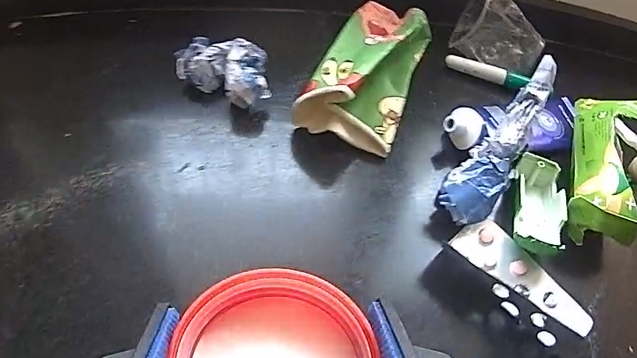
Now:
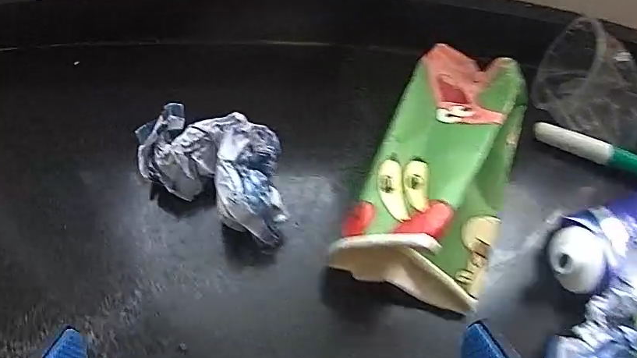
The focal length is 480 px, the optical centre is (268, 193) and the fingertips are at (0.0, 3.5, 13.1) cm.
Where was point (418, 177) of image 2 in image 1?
[346, 68]
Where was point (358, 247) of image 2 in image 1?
[304, 101]
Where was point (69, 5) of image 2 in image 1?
out of view
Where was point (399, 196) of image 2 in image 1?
[333, 76]
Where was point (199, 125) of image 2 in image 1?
[216, 45]
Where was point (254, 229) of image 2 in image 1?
[248, 99]
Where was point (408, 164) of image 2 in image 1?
[341, 63]
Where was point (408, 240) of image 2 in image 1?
[330, 90]
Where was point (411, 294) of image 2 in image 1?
[346, 140]
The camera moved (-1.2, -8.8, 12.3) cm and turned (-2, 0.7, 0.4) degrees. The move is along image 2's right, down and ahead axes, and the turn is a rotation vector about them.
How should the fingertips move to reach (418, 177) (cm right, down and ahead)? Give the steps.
Same point in image 1: (346, 68)
Lens distortion: small
Corrected for the turn = (346, 68) rotated by (2, -0.7, -0.4) degrees = (340, 50)
Parallax in y = 50 - 177 = -127 px
Pixels from centre = 50 - 193 = -143 px
Depth = (focal length * move down - pixels from centre * move ahead) / parallax = (480 * (-8.8) - (-143) * 12.3) / (-127) = (-4224 - (-1758.9)) / (-127) = -2465.1 / (-127) = 19.4 cm
Right of the camera ~ 6.3 cm
Down from the camera ~ -0.7 cm
Offset = (right, down, depth) - fingertips = (6.3, -0.7, 19.4) - (0.0, 3.5, 13.1) = (6.3, -4.2, 6.3) cm
Would the fingertips close on that exact spot? no
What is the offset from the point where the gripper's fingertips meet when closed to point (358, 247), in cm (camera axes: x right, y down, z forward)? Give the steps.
Same point in image 1: (304, 101)
Lens distortion: small
Corrected for the turn = (304, 101) rotated by (2, -0.7, -0.4) degrees = (298, 83)
Parallax in y = 83 - 247 = -164 px
Pixels from centre = 83 - 193 = -110 px
Depth = (focal length * move down - pixels from centre * move ahead) / parallax = (480 * (-8.8) - (-110) * 12.3) / (-164) = (-4224 - (-1353)) / (-164) = -2871 / (-164) = 17.5 cm
Right of the camera = (x - centre x) * depth / focal length = (358 - 268) * 17.5 / 480 = 3.3 cm
Down from the camera = (y - centre y) * depth / focal length = (247 - 193) * 17.5 / 480 = 2.0 cm
Offset = (right, down, depth) - fingertips = (3.3, 2.0, 17.5) - (0.0, 3.5, 13.1) = (3.3, -1.5, 4.4) cm
Would the fingertips close on that exact spot? no
